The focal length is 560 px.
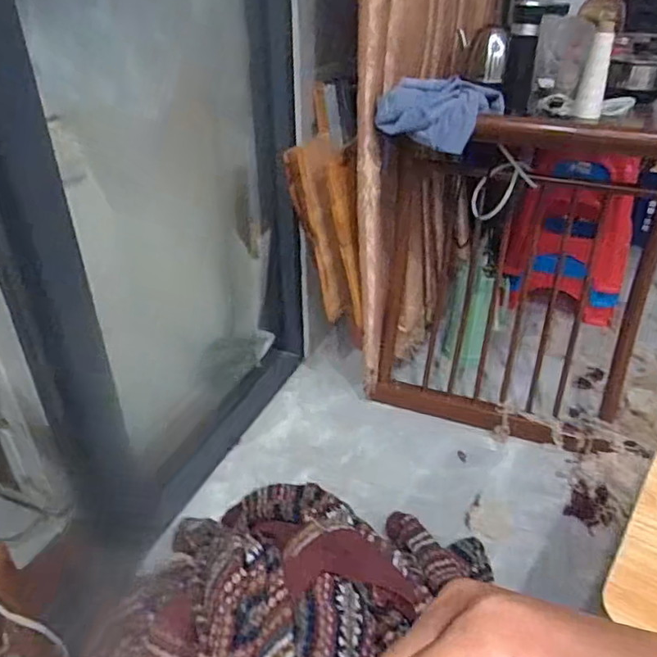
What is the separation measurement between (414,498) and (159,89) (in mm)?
948

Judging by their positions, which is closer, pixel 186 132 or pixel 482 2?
pixel 186 132

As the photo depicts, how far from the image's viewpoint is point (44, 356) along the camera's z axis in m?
0.857

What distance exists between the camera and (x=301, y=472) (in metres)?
1.209

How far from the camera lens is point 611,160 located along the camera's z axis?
1.328 metres

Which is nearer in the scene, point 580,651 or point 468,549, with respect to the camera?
point 580,651

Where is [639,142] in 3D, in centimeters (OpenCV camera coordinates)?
(51.1, -30.6, 89.6)

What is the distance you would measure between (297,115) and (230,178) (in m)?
0.204

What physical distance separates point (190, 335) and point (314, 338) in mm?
369

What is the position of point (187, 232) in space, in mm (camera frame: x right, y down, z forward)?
(-318, -217, 1288)

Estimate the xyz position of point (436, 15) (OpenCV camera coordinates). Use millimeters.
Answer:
(227, -656, 1166)

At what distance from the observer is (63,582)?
110.7 cm

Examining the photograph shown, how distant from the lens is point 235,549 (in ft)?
2.486

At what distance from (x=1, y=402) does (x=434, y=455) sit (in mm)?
847

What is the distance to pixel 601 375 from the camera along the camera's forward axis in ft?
4.264

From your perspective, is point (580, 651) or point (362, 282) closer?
point (580, 651)

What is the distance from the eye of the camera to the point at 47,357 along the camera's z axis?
2.805 ft

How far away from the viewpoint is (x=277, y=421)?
51.80 inches

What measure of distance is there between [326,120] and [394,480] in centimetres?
79.8

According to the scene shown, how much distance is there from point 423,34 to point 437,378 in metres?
0.767

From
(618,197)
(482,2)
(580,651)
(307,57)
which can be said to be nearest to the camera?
(580,651)

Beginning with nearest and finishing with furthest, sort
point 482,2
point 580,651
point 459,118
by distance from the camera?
1. point 580,651
2. point 459,118
3. point 482,2

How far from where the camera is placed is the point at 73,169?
1.008m
